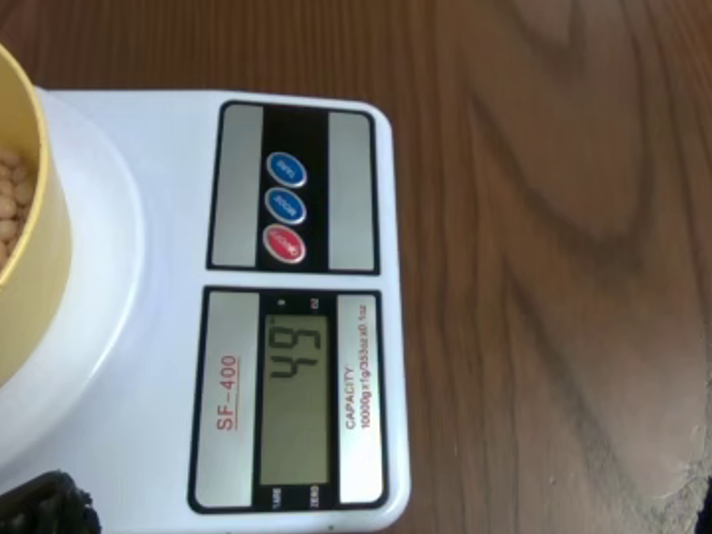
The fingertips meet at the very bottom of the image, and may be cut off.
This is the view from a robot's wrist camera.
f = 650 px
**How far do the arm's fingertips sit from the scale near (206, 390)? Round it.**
4 inches in a straight line.

